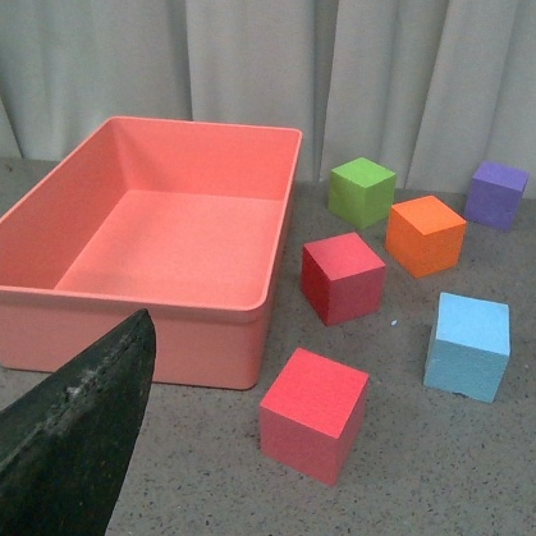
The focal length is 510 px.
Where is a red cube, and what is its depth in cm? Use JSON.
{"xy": [311, 408], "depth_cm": 34.3}
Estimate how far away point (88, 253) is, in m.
0.56
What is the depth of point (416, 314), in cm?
51.4
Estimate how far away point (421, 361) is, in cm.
46.1
